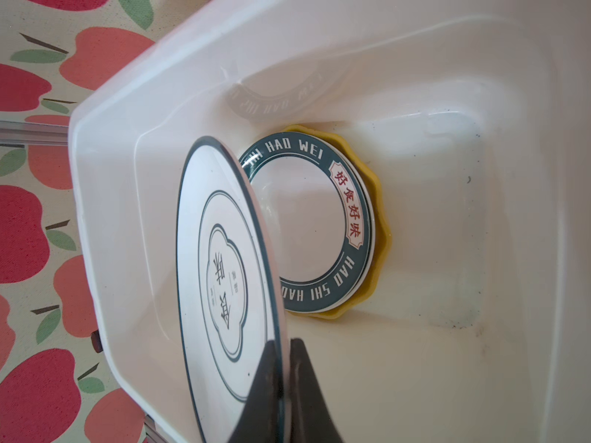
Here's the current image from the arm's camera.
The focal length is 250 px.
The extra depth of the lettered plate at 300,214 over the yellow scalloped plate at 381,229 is 1.6 inches.
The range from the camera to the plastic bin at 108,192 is 8.9 inches.
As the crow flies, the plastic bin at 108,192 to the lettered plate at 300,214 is 7.5 inches.
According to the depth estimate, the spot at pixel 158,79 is 6.0 inches from the camera.
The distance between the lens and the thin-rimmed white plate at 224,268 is 6.0 inches.
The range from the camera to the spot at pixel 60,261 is 21.2 inches.
